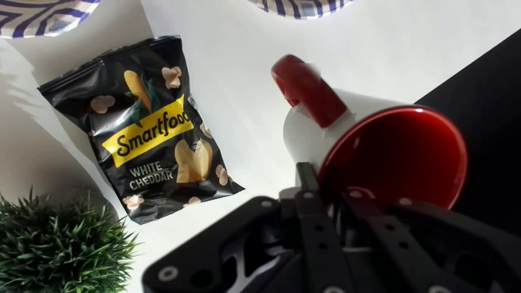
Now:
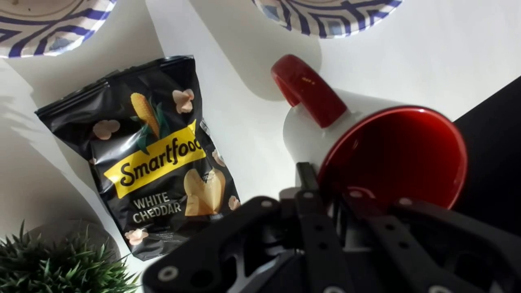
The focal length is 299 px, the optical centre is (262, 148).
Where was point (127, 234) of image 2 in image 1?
[124, 200]
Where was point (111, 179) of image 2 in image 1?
[108, 149]
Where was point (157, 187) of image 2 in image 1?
[151, 157]
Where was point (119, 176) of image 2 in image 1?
[116, 146]
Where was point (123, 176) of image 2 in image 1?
[119, 146]
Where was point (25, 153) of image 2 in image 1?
[29, 127]
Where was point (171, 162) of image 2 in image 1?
[163, 133]
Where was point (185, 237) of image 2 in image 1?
[177, 201]
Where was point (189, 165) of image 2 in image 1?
[179, 137]
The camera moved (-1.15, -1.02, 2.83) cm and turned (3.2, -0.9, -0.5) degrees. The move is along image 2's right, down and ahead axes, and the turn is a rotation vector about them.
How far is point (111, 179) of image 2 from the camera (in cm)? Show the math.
Same point in image 1: (108, 149)
Lens distortion: small
With the camera's turn undone = (108, 149) rotated by (-3.2, 0.9, 0.5) degrees = (114, 164)
Shift in y = 164 - 179 = -15 px
Pixels from centre = 164 - 148 = 16 px
Depth = (focal length * move down - pixels from centre * move ahead) / shift = (299 * (-1.02) - 16 * 2.83) / (-15) = (-304.98 - 45.28) / (-15) = -350.26 / (-15) = 23.4 cm
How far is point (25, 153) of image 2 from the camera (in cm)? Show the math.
Same point in image 1: (29, 127)
Lens distortion: small
With the camera's turn undone = (29, 127) rotated by (-3.2, 0.9, 0.5) degrees = (37, 142)
Shift in x = 37 - 25 = 12 px
Pixels from centre = 37 - 262 = -225 px
Depth = (focal length * move right - pixels from centre * move ahead) / shift = (299 * (-1.15) - (-225) * 2.83) / 12 = (-343.85 - (-636.75)) / 12 = 292.9 / 12 = 24.4 cm
